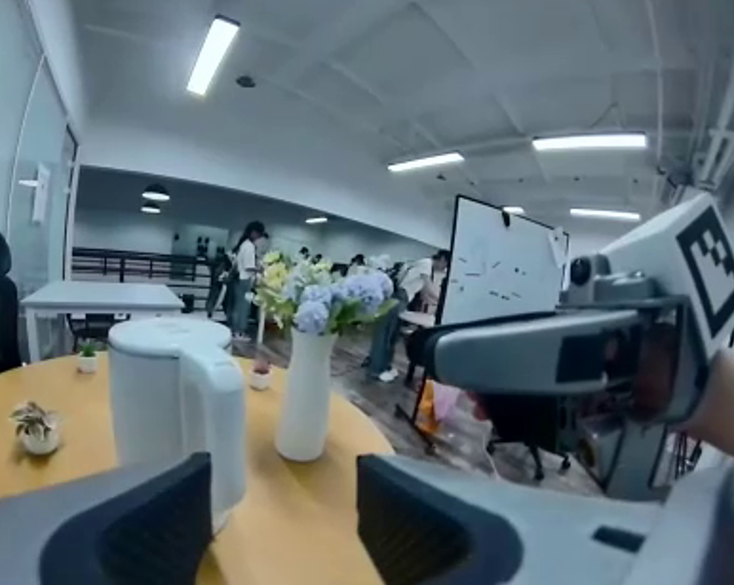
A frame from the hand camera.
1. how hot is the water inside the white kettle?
i can't tell the temperature of any water in it from a photo.
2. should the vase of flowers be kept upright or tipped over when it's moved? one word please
upright
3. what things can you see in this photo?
there's a white kettle, a vase of flowers, small potted plants, a round yellow table, a white table, a whiteboard, some people and gripper parts.
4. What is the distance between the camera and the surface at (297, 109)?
397 centimetres.
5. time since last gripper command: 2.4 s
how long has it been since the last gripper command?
it's been 2.4 s since the last gripper command.
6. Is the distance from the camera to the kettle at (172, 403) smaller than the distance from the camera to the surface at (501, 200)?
Yes.
